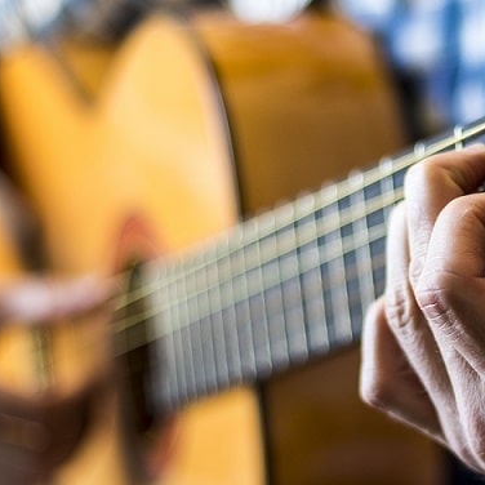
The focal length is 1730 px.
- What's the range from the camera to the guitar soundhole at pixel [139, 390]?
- Around 80.8 centimeters.
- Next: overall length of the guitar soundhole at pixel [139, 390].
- Around 9.9 centimeters.
